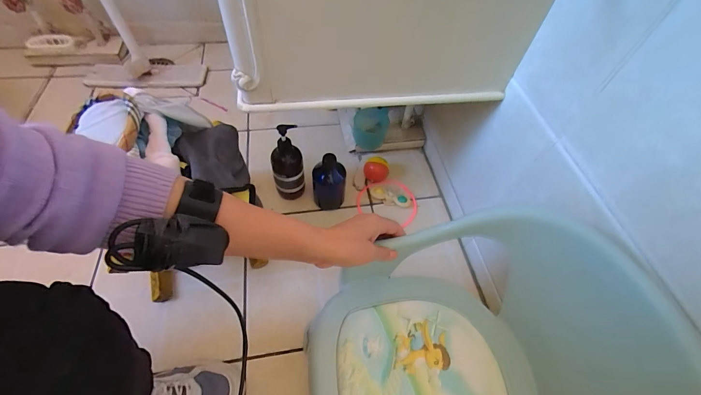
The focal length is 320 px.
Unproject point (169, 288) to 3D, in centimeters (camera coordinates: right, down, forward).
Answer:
(-37.4, 18.7, 65.8)

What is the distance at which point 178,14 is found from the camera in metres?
1.141

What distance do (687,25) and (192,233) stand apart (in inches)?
19.87

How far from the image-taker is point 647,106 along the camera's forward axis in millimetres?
351

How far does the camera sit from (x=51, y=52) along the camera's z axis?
107.6 cm

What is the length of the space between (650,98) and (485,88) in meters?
0.273

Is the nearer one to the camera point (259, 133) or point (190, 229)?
point (190, 229)

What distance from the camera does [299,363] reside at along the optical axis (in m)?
0.610

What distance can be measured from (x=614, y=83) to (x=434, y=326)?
0.383 meters

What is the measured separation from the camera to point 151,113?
483mm

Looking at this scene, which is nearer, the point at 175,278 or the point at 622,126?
the point at 622,126

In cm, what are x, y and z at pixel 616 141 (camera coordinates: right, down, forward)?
(32.1, -6.7, 38.5)

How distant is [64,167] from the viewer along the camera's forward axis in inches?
9.41

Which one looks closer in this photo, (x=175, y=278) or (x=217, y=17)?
(x=175, y=278)

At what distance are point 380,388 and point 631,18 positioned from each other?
51.9 cm

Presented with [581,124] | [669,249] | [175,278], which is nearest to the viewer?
[669,249]

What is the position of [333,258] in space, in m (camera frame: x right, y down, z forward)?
(-0.019, 0.069, 0.361)

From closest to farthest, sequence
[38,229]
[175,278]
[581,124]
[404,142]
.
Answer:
[38,229]
[581,124]
[175,278]
[404,142]

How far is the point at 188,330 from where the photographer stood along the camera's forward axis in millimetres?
626

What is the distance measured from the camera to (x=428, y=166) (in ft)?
3.102

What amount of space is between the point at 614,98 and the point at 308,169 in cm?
71.2

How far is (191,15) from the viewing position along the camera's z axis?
1.153 m

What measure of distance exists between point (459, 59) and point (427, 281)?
369mm
